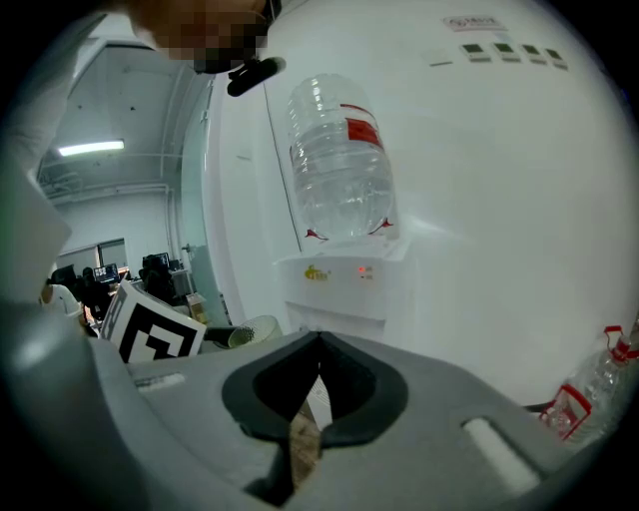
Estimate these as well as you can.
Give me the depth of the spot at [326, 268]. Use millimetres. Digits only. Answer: 262
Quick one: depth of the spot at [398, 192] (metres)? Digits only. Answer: 0.410
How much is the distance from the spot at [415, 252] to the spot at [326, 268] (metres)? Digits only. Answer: 0.316
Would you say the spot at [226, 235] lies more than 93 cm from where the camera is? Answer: Nope
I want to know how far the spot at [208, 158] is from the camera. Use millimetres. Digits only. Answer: 597
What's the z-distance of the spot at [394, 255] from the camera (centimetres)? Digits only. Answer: 21.6
